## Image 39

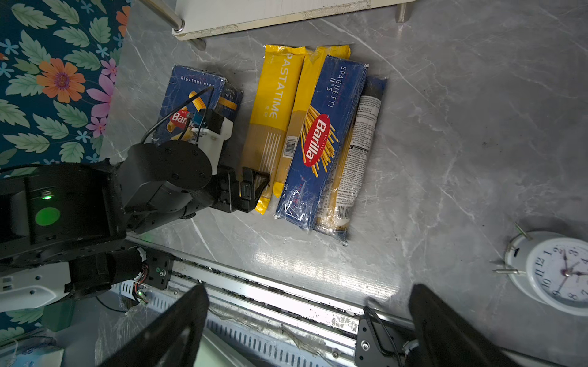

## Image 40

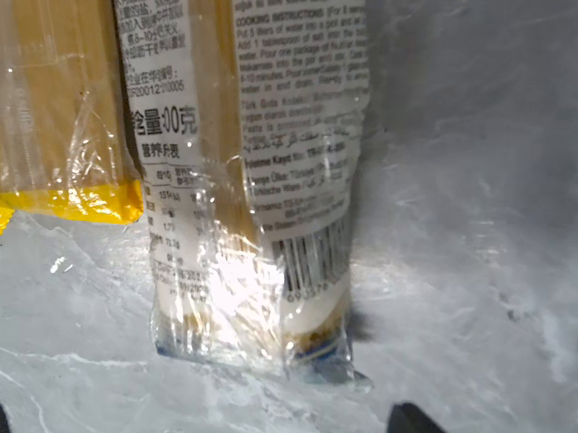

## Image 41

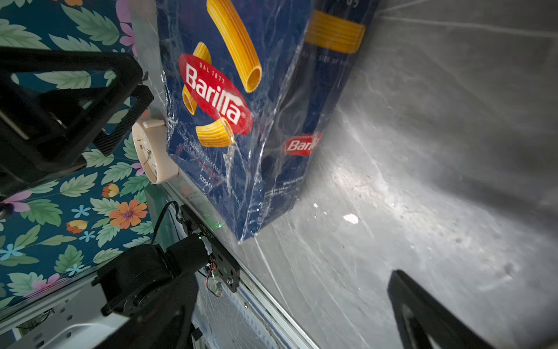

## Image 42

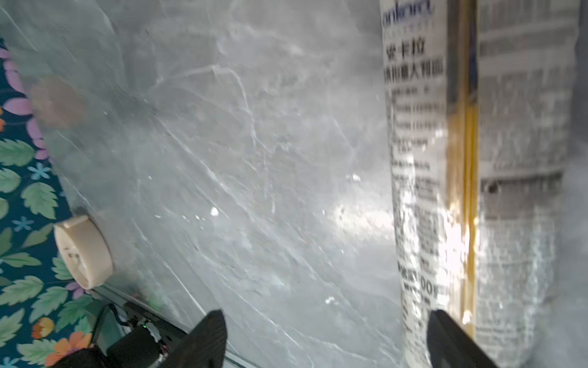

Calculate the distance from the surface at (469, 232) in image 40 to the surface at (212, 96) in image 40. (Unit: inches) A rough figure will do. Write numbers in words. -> Four inches
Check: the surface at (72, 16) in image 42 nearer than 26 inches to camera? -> Yes
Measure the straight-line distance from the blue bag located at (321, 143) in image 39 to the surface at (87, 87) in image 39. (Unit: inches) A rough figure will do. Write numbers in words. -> Thirty inches
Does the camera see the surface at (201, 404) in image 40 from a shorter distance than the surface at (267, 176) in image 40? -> No
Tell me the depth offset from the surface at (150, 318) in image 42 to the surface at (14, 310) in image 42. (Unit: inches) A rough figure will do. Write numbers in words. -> Five inches
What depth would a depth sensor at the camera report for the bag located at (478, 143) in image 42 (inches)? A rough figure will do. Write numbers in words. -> Four inches
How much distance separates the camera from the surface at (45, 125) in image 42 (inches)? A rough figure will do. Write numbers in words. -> Twenty-two inches
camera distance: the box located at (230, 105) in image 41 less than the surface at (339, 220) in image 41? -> Yes
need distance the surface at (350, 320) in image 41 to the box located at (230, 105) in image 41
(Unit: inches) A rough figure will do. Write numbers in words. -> Nine inches
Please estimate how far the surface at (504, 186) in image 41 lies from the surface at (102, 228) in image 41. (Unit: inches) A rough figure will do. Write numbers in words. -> Thirty-one inches
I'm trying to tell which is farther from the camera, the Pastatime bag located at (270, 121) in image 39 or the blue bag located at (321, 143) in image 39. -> The Pastatime bag
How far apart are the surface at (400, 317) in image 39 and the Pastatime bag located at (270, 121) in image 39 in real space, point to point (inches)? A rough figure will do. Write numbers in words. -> Fifteen inches
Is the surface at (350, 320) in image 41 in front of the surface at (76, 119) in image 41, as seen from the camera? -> No
